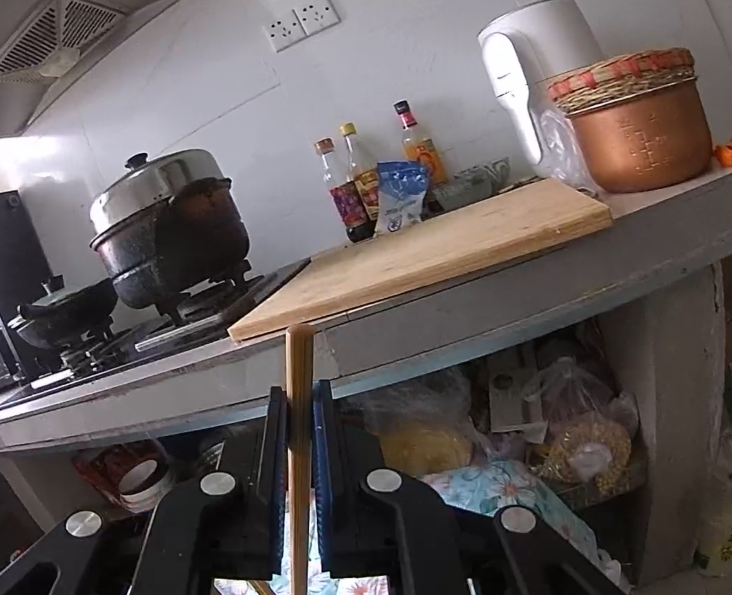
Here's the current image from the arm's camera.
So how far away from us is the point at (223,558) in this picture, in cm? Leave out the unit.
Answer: 7
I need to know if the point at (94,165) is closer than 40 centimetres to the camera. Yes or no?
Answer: no
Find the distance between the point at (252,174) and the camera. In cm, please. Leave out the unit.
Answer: 101
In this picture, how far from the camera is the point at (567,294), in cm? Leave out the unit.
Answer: 42
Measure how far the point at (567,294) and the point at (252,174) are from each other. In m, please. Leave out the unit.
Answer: 0.81
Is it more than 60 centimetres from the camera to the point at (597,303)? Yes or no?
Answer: no
